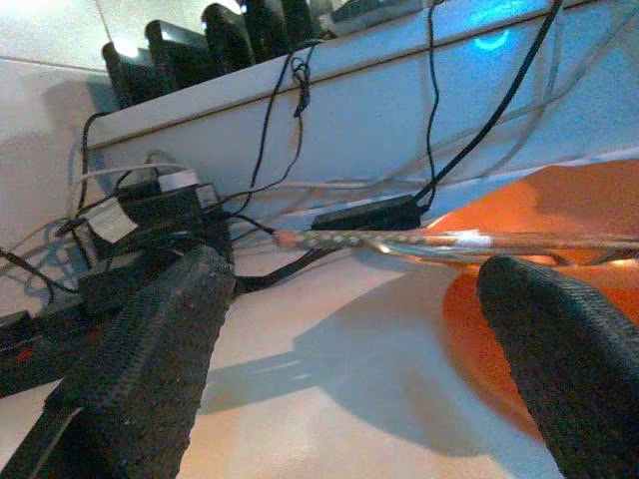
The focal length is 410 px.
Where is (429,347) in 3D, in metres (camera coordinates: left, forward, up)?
(-0.055, 0.212, -0.056)

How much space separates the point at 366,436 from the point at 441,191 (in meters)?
0.40

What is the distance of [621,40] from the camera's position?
0.43 metres

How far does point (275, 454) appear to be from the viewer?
0.17 metres

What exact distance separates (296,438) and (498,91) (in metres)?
0.44

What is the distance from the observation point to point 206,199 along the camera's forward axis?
21.23 inches

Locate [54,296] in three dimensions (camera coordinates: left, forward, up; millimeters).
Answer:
(352, 526, -74)

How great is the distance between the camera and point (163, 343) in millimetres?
68

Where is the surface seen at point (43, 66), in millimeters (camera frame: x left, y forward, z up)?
(409, 587, 254)

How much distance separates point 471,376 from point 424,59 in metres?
0.40

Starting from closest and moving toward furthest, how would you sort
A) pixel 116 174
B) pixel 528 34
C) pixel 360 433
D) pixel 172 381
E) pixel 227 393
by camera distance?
pixel 172 381, pixel 360 433, pixel 227 393, pixel 528 34, pixel 116 174

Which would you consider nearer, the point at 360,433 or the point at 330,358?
the point at 360,433

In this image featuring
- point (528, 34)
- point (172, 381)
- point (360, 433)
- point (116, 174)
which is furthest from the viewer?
point (116, 174)

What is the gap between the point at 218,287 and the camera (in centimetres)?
9.4

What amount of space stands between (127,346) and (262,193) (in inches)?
20.59

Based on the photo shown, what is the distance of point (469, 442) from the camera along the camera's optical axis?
0.15 metres

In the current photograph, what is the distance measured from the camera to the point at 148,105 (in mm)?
572

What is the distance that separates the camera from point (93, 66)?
0.67 metres

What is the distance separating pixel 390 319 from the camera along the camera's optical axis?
0.25 meters

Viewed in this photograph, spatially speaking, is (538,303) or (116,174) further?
(116,174)

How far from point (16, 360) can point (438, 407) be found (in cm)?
31.9

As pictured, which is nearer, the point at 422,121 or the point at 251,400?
the point at 251,400

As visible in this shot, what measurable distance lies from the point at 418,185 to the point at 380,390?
0.37 meters
